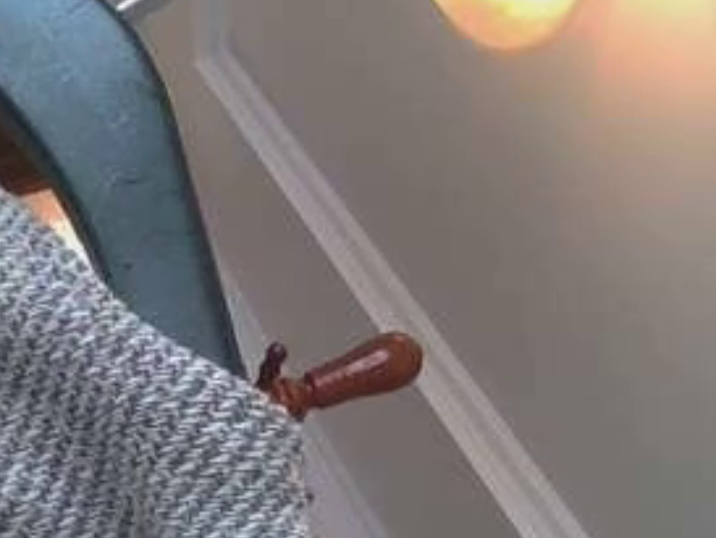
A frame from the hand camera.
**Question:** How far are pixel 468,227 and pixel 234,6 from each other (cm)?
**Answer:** 164.0 cm

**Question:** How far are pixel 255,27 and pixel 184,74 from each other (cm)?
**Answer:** 55.2 cm

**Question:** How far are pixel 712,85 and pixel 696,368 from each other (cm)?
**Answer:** 62.9 cm

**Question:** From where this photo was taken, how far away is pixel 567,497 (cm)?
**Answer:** 298.2 cm

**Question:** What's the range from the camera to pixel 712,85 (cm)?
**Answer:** 212.7 cm

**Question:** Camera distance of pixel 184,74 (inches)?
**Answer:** 175.3 in

